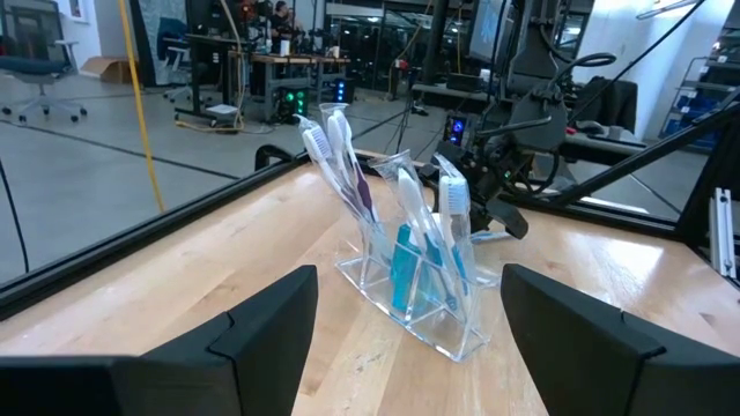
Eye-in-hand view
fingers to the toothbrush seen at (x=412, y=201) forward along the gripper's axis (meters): 0.210
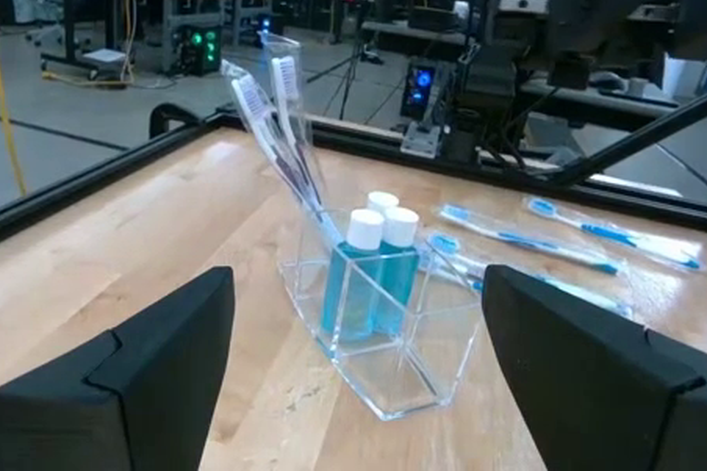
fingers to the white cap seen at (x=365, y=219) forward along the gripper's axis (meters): 0.215
